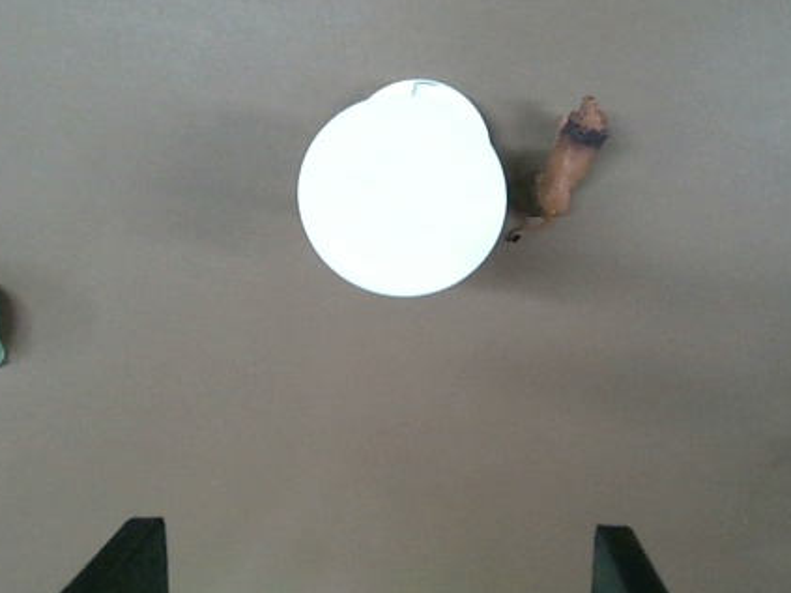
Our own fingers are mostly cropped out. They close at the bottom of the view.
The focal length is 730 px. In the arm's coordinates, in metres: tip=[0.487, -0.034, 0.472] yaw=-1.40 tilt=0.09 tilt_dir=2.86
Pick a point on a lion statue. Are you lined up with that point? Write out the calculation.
Lion statue: at (571, 171)
Spot straight below the gripper: (436, 271)
Offset right in the picture ≈ 0.108 m
Offset up in the picture ≈ 0.085 m
Picture right, in the arm's axes = (cos(yaw), sin(yaw)) = (cos(-1.40), sin(-1.40)) = (0.170, -0.985)
Picture up, in the arm's axes = (-sin(yaw), cos(yaw)) = (0.985, 0.170)
Move = offset right × picture right + offset up × picture up = 0.108 × (0.170, -0.985) + 0.085 × (0.985, 0.170) = (0.102, -0.092) m
Goal = tip + move = (0.487, -0.034) + (0.102, -0.092) = (0.589, -0.126) m
Distance to move = √(0.102² + (-0.092)²) = 0.137 m
Lined up (within 0.02 m)? 0.137 ≥ 0.02, so no
